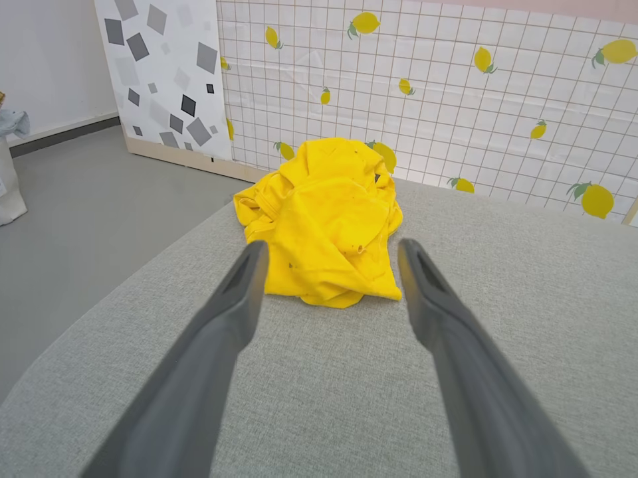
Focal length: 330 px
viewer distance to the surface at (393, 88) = 87.4 centimeters
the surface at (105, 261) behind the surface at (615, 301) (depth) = 59.8 centimeters
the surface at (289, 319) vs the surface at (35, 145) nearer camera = the surface at (289, 319)
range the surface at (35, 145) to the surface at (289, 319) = 174.3 centimeters
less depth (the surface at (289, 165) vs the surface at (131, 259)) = the surface at (289, 165)
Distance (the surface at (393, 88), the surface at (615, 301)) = 75.8 centimeters
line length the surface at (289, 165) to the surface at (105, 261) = 77.4 centimeters
